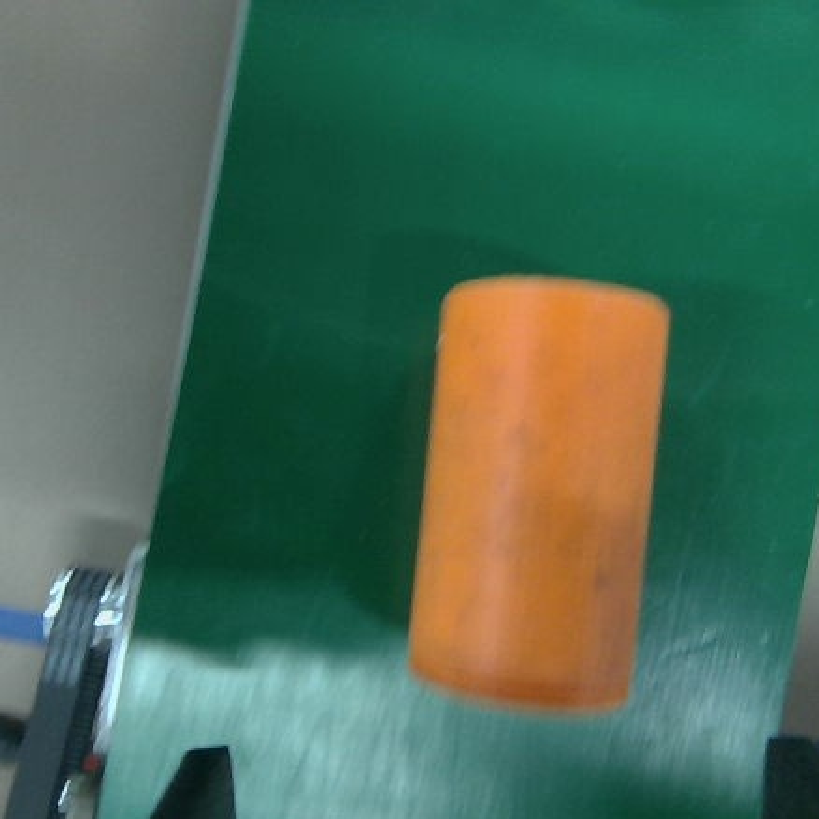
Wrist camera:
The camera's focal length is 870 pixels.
right of the claw: the orange cylinder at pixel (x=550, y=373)?
yes
In the end effector frame, what up/down move lines me up with the orange cylinder? In cm, please. Round it.
up: 7 centimetres
